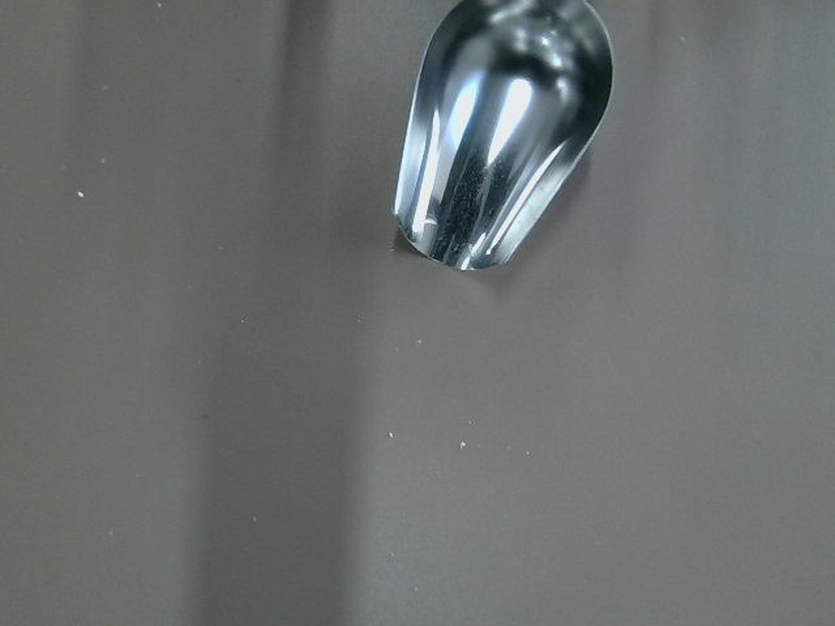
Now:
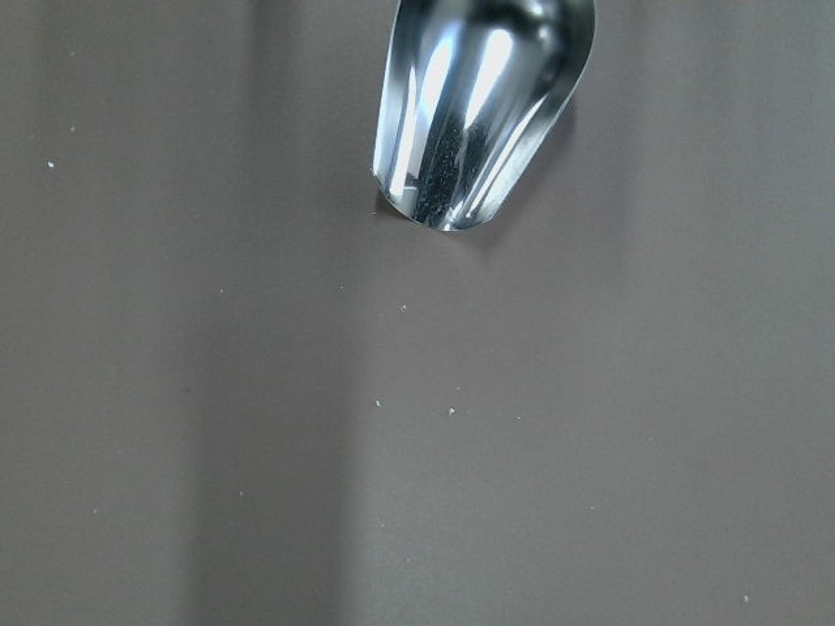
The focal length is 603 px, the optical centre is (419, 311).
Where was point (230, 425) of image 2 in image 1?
[246, 452]
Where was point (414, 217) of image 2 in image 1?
[431, 255]
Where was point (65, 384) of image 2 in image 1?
[86, 407]
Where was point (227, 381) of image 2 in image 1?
[245, 409]
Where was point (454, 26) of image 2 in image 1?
[477, 74]
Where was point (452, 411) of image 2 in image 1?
[462, 444]
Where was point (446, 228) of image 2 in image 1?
[463, 267]
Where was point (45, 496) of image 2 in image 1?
[61, 517]
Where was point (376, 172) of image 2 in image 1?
[397, 212]
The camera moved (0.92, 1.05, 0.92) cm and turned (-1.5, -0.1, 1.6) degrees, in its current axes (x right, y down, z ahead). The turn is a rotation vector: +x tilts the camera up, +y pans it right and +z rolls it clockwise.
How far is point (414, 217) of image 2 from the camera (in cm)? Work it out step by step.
In image 1: (431, 255)
Lens distortion: small
With the camera's turn undone = (431, 255) rotated by (1.5, 0.1, -1.6) degrees = (430, 239)
Disparity in y = 239 - 217 = 22 px
Pixels from centre = 239 - 311 = -72 px
Depth = (focal length * move down - pixels from centre * move ahead) / disparity = (603 * 1.05 - (-72) * 0.92) / 22 = (633.15 - (-66.24)) / 22 = 699.39 / 22 = 31.8 cm
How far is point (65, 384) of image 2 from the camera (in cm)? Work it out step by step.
In image 1: (86, 407)
Lens distortion: small
With the camera's turn undone = (86, 407) rotated by (1.5, 0.1, -1.6) degrees = (91, 400)
Disparity in x = 91 - 65 = 26 px
Pixels from centre = 91 - 419 = -328 px
Depth = (focal length * move right - pixels from centre * move ahead) / disparity = (603 * 0.92 - (-328) * 0.92) / 26 = (554.76 - (-301.76)) / 26 = 856.52 / 26 = 32.9 cm
